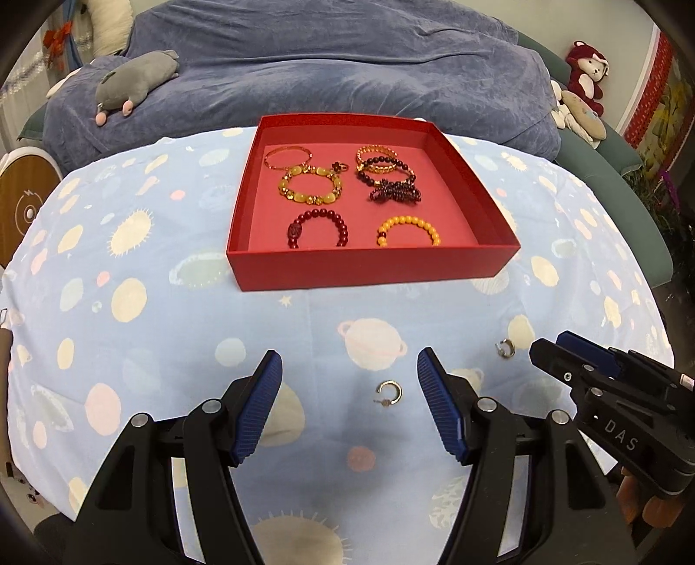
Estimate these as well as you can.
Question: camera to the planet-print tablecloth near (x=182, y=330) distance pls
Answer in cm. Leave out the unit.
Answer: 18.0

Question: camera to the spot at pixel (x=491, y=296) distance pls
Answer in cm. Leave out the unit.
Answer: 22.9

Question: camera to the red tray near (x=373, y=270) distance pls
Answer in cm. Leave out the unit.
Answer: 20.1

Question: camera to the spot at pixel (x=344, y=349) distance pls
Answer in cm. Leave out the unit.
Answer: 19.0

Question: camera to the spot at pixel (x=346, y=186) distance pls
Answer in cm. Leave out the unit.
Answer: 28.8

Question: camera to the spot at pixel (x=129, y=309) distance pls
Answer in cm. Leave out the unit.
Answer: 18.0

